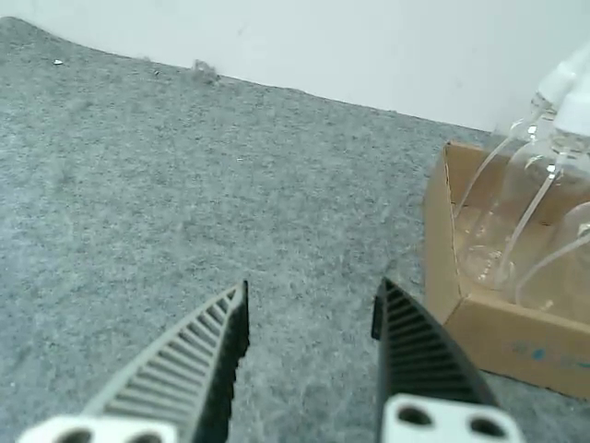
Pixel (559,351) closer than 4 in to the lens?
No
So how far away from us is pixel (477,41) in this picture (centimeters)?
40 cm from the camera.
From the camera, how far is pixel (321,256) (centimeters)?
28 cm.
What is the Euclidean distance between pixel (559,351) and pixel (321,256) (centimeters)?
It's about 14 cm.
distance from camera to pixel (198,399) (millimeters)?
83 mm, roughly.
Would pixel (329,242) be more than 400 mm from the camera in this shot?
No
